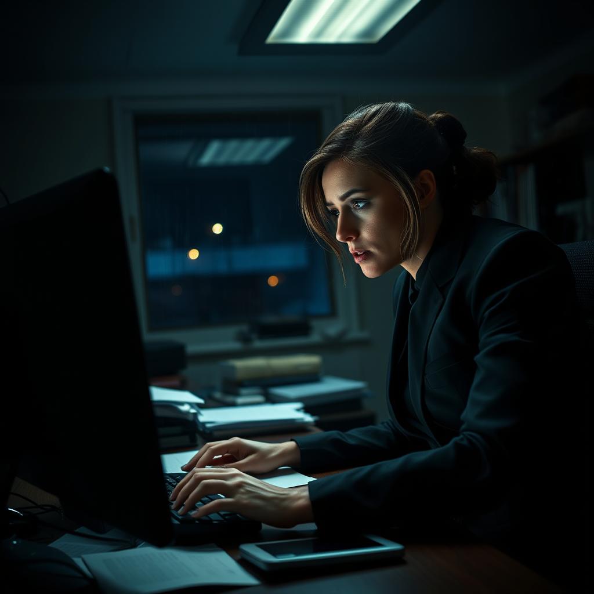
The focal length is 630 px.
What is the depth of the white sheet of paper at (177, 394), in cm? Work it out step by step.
Edge pixels: (150, 395), (203, 399)
True size ≈ 12.3 cm
Size in pixels = sqrt((203 - 150)^2 + (399 - 395)^2) = 53 px
Depth = focal length * true size / size in pixels = 630 * 12.3 / 53 = 146.2 cm
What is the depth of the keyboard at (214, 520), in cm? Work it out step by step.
Edge pixels: (172, 525), (261, 525)
True size ≈ 11.0 cm
Size in pixels = 261 - 172 = 89 px
Depth = focal length * true size / size in pixels = 630 * 11.0 / 89 = 77.9 cm
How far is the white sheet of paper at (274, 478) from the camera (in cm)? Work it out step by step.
Edge pixels: (162, 462), (313, 477)
True size ≈ 25.0 cm
Size in pixels = sqrt((313 - 162)^2 + (477 - 462)^2) = 152 px
Depth = focal length * true size / size in pixels = 630 * 25.0 / 152 = 103.6 cm
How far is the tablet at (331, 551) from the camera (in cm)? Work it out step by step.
Edge pixels: (243, 560), (398, 543)
True size ≈ 17.1 cm
Size in pixels = sqrt((398 - 243)^2 + (560 - 543)^2) = 156 px
Depth = focal length * true size / size in pixels = 630 * 17.1 / 156 = 69.1 cm
